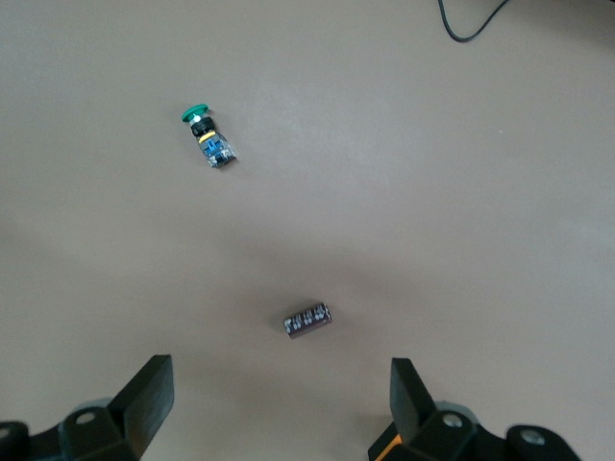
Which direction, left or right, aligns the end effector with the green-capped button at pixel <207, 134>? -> It's left for the green-capped button at pixel <207, 134>.
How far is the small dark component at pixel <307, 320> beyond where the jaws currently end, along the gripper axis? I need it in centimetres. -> Something like 33.6 cm.
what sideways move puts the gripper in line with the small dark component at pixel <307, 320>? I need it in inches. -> Probably 0.4 in right.
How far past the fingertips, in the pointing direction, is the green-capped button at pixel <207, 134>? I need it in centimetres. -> It's 32.6 cm.
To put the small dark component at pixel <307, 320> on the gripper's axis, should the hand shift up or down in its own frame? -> You'd move down.
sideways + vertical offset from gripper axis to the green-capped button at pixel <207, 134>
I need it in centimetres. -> You'd move 11.6 cm left and 14.6 cm up.
